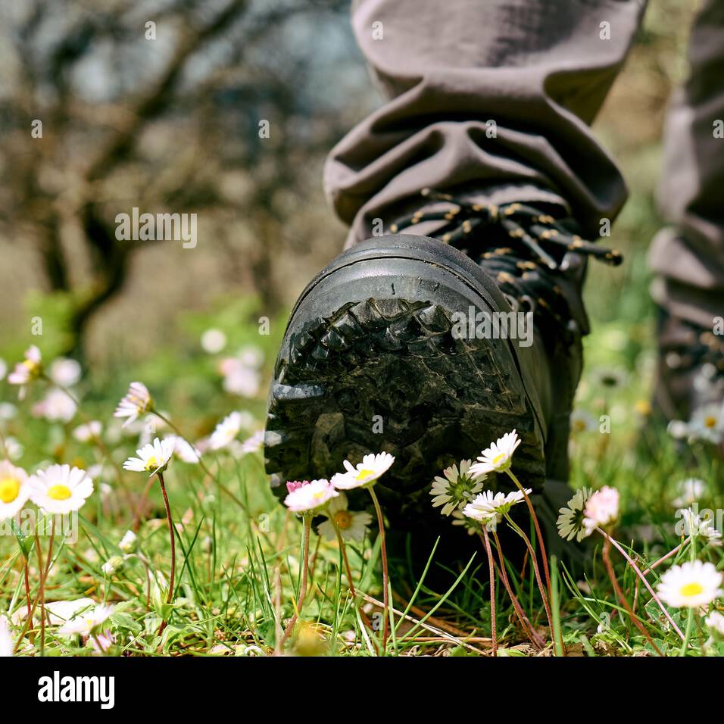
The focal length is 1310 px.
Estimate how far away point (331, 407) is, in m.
0.481
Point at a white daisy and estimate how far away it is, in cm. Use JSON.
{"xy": [492, 505], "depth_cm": 46.7}
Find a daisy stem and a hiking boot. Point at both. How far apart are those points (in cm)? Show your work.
Daisy stem: pixel (384, 563), depth ≈ 47.8 cm
Hiking boot: pixel (436, 354), depth ≈ 47.2 cm
Gap in the image plane ≈ 7.9 cm
Depth gap = 47.8 − 47.2 = 0.6 cm
Straight-line distance = √(gap in the image plane² + depth gap²) = √(7.9² + 0.6²) = 7.9 cm
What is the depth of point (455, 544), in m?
0.537
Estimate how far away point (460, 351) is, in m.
0.470
